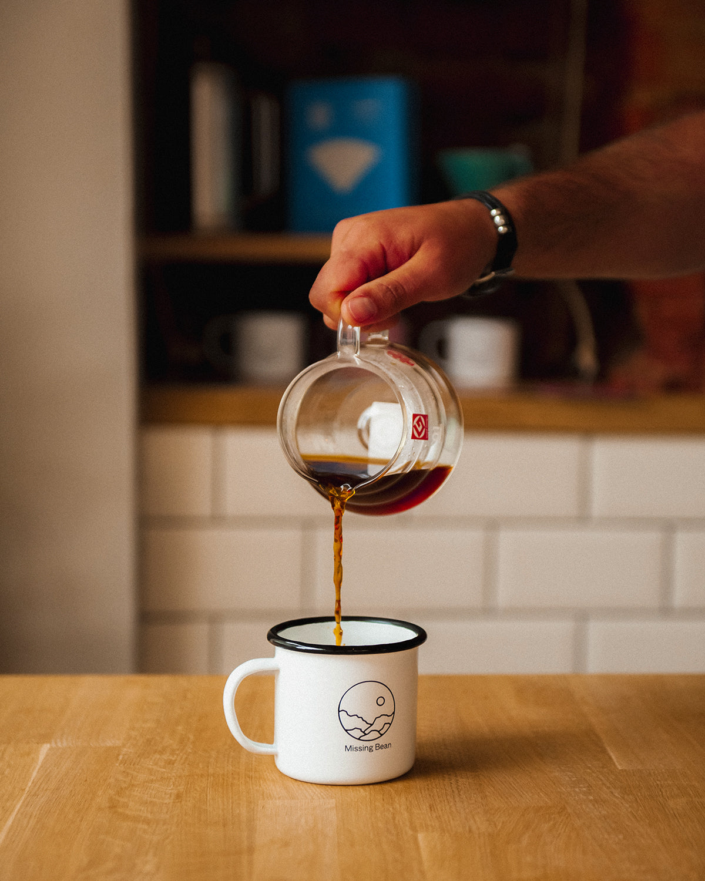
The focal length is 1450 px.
open gripper how much for the white enamel mug at (338,699)? (Unit: metres)
0.10 m
need width of the blue box
(Unit: metres)
0.14 m
